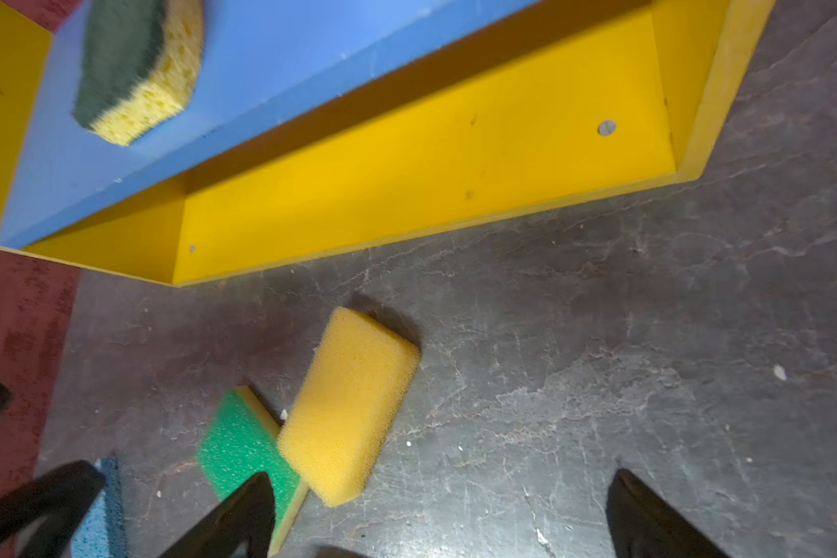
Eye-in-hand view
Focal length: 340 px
> Move the end effector until it points at the blue board at (290, 54) — how far in each direction, sideways and vertical? Report lengths in millimeters.
58 to the left; 108 up
> Which way should I jog the tool to line it up with the plain yellow rectangular foam sponge at (365, 364), left or right?
left
> how far forward along the gripper's axis is the bright green sponge at (239, 447) relative to the finger tips
Report lengths in millimeters. Leave out the unit.
140
> How much more must the gripper move forward for its fingers to be level with the blue board at (290, 54)? Report lengths in millimeters. Leave out the unit.
96
